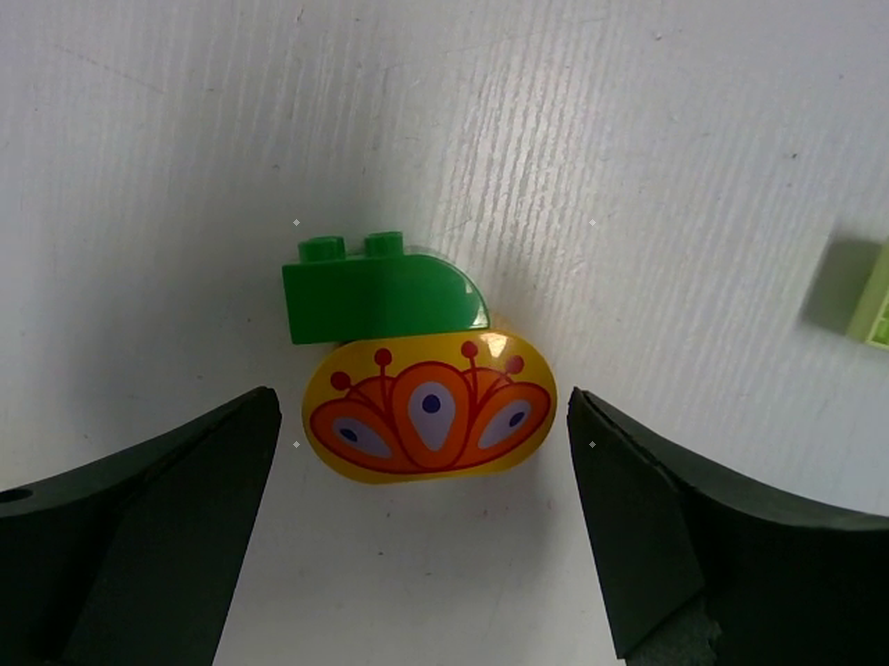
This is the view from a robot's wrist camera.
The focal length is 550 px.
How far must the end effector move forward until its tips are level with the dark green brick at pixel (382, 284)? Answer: 0.4 inches ahead.
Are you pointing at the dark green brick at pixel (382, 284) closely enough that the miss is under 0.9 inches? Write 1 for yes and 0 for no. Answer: 0
